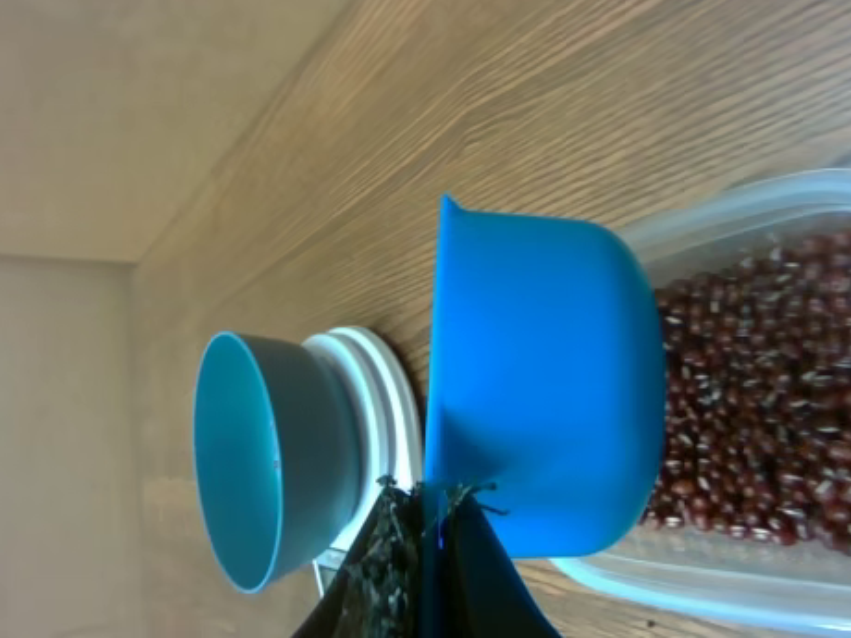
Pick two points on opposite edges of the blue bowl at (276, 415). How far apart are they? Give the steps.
Actual size: about 13.9 cm
Edges: (277, 341), (277, 577)
Apparent size = 577 - 341 = 236 px
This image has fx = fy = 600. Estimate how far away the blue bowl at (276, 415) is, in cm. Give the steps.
Distance from the camera = focal length * actual size / apparent size = 600 * 13.9 / 236 = 35.3 cm
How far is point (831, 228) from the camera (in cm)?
16.6
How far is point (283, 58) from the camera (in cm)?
54.2
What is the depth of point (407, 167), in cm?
41.3
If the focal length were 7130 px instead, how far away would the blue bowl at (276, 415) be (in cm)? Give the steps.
Distance from the camera = focal length * actual size / apparent size = 7130 * 13.9 / 236 = 419.9 cm
